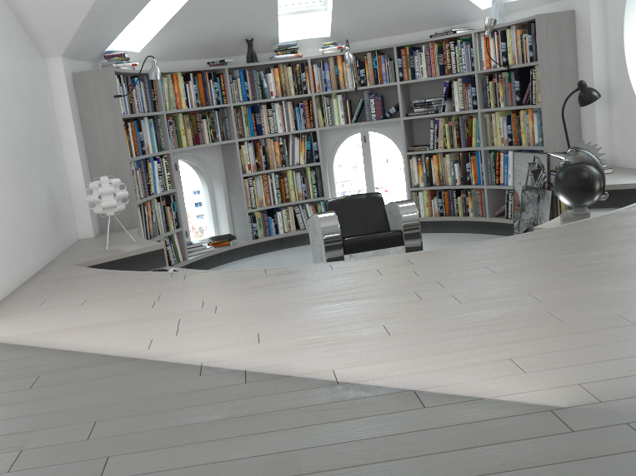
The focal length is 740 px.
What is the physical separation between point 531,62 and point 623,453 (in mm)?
5545

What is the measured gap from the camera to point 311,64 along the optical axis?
8054 mm

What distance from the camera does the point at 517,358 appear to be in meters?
2.30

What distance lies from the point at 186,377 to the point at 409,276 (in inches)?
53.4

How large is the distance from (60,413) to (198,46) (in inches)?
235

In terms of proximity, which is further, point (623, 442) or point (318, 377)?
point (318, 377)

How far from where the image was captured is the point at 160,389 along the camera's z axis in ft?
7.85

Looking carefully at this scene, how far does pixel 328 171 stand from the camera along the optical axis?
28.7 feet

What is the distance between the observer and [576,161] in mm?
5008

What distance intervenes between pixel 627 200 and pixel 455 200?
8.68ft

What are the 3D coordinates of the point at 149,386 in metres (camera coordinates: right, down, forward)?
(-0.56, 0.49, 2.44)

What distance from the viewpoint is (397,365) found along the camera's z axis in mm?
2356

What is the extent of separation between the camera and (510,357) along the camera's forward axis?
2313mm

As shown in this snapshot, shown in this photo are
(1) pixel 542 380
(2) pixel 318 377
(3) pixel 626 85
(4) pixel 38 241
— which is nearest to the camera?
(1) pixel 542 380

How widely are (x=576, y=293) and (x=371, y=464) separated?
149 cm

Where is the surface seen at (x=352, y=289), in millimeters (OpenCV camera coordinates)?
(155, 234, 3377)

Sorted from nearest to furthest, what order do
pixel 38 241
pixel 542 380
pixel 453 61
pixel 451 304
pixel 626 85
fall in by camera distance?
pixel 542 380 → pixel 451 304 → pixel 38 241 → pixel 626 85 → pixel 453 61

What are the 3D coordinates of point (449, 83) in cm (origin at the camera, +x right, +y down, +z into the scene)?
(136, -160, 770)

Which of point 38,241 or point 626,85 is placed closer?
point 38,241

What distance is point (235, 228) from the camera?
27.0 ft

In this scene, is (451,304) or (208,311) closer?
(451,304)

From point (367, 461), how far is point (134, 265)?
12.3 feet

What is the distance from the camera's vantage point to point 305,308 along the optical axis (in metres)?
3.15
